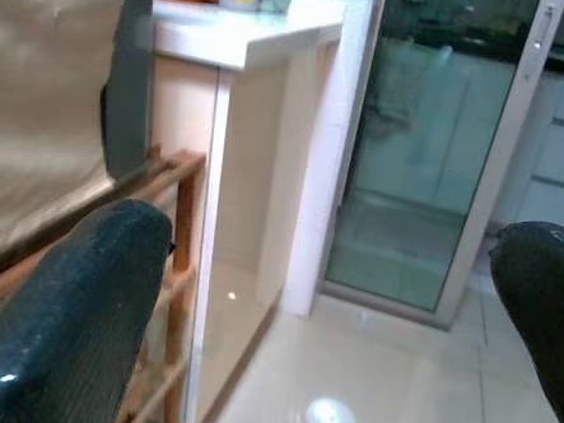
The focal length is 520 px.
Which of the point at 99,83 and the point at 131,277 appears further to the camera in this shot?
the point at 99,83

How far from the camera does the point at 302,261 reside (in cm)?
131.9

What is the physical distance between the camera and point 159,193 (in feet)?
2.03

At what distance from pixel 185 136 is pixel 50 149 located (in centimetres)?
30.5

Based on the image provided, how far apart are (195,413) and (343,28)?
0.81m

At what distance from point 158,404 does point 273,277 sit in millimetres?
409

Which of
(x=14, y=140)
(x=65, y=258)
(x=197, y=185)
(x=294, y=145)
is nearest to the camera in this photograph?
(x=65, y=258)

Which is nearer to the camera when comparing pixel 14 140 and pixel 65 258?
pixel 65 258

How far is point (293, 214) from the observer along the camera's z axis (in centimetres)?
120.6

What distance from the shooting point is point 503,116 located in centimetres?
118.6

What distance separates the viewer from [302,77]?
945 mm

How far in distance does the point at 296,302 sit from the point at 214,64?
841mm

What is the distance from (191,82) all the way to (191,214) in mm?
184

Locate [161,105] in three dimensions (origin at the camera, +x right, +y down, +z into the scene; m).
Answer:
(-0.164, -0.144, 0.699)

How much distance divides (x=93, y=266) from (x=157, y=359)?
77.9 cm

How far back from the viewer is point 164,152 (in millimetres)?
728

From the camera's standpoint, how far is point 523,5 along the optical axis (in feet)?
3.62

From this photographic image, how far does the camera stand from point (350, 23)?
3.528 ft

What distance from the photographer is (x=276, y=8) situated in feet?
3.30

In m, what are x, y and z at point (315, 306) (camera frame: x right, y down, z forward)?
(0.090, 0.259, 1.434)

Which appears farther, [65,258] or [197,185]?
[197,185]

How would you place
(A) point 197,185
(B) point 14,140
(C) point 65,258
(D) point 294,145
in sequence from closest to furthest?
(C) point 65,258 < (B) point 14,140 < (A) point 197,185 < (D) point 294,145

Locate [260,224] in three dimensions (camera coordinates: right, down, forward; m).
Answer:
(-0.041, 0.024, 0.968)
